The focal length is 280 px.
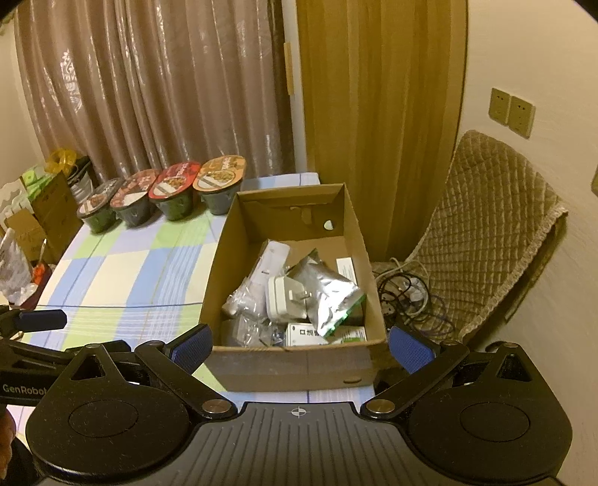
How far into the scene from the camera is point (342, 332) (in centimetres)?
38.3

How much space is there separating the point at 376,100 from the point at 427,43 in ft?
0.815

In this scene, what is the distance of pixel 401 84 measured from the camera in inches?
25.26

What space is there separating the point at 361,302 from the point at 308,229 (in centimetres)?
24.5

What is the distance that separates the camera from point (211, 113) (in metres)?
1.424

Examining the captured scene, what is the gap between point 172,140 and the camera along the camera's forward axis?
1.488 m

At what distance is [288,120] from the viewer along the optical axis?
1.479 metres

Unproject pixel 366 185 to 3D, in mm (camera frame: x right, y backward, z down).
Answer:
(228, -871, -236)

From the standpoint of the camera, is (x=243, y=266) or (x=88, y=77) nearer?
(x=243, y=266)

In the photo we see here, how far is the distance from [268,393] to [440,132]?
0.862 m

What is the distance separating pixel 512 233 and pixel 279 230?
533 mm

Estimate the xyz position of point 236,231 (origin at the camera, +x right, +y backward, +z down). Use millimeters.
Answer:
(-110, -510, -48)

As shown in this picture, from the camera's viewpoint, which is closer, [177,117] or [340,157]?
[340,157]

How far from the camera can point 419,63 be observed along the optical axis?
0.594 metres

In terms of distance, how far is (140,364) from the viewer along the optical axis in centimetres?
7.3

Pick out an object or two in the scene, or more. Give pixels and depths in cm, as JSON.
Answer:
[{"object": "long white packet", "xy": [271, 261], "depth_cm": 43.6}, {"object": "silver foil pouch", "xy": [329, 293], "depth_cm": 38.4}, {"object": "quilted chair", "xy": [486, 239], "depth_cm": 59.6}, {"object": "white plug adapter", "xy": [286, 297], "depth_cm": 36.9}, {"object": "open cardboard box", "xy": [218, 261], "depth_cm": 40.2}]

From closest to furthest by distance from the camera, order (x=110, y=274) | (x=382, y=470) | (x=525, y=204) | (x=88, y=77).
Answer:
(x=382, y=470) < (x=525, y=204) < (x=110, y=274) < (x=88, y=77)

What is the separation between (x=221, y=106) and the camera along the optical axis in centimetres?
139.2
